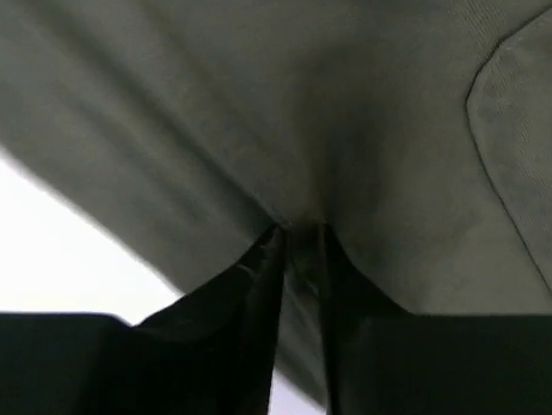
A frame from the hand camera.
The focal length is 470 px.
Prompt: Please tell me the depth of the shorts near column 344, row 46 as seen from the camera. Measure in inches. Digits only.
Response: 5.1

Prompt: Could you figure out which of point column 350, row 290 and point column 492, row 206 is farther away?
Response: point column 492, row 206

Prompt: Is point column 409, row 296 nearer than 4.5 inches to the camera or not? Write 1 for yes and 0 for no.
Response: 0

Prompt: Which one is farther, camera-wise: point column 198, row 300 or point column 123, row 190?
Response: point column 123, row 190

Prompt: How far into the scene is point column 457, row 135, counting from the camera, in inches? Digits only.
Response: 5.4

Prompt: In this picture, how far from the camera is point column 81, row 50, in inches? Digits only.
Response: 5.1

